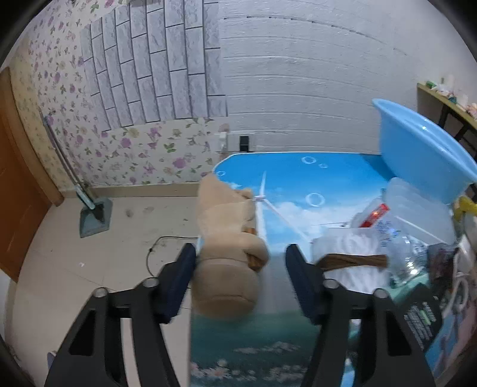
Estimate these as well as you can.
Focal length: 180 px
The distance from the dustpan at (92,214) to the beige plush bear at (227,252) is 115.4 cm.
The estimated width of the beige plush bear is 4.1 cm.
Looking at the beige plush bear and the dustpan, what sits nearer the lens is the beige plush bear.
